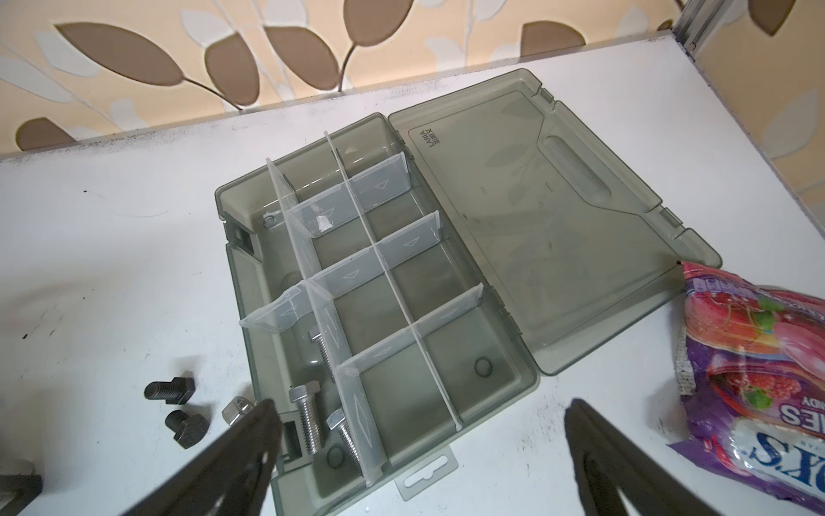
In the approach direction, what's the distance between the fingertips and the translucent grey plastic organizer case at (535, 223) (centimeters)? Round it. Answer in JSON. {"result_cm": 22}
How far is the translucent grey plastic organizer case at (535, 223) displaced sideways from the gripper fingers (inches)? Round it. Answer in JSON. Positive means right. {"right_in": 5}
